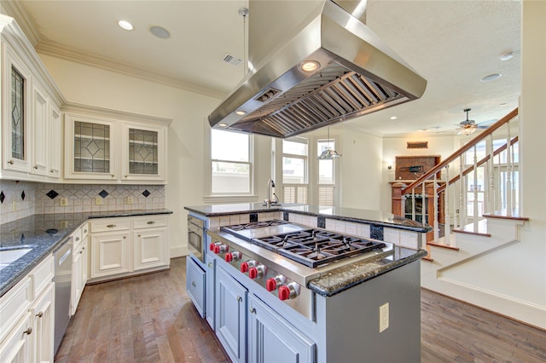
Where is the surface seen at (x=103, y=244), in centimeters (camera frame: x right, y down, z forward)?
(-211, 78, 285)

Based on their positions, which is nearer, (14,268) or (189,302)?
(14,268)

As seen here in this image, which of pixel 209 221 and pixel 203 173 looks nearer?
pixel 209 221

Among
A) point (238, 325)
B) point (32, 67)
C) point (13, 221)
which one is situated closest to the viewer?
point (238, 325)

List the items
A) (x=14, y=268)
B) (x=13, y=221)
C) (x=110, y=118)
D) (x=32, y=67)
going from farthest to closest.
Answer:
1. (x=110, y=118)
2. (x=13, y=221)
3. (x=32, y=67)
4. (x=14, y=268)

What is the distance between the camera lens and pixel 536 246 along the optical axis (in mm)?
2098

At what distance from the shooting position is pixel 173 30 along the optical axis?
2742mm

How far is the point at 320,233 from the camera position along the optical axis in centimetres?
168

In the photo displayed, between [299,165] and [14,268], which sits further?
[299,165]

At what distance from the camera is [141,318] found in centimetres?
218

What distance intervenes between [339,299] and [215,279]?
1.18 metres

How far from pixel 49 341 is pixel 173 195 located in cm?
253

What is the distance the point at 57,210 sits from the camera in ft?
9.70

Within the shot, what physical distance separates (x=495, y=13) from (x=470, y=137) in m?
5.87

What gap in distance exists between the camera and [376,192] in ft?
24.4

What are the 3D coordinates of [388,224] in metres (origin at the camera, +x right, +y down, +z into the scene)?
(0.71, 0.26, 1.40)

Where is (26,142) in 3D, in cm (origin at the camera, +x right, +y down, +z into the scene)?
(-200, -32, 186)

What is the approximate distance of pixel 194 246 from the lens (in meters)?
2.24

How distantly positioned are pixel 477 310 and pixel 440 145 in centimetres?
648

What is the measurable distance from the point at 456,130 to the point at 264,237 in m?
8.07

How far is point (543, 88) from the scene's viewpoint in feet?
6.72

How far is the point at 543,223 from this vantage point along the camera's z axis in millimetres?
2061

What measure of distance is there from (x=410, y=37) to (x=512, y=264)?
276 cm
